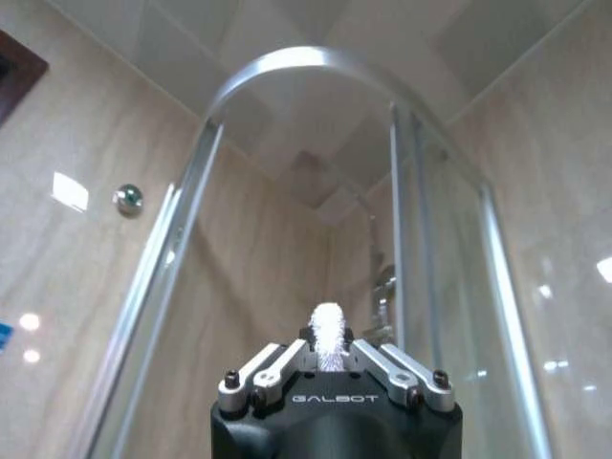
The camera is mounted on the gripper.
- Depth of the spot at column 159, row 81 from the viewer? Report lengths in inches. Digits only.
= 56.4
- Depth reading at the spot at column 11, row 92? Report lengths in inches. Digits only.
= 42.5
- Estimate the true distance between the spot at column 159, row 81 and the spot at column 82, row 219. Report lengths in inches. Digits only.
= 23.9
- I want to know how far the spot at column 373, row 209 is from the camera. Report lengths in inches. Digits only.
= 61.4
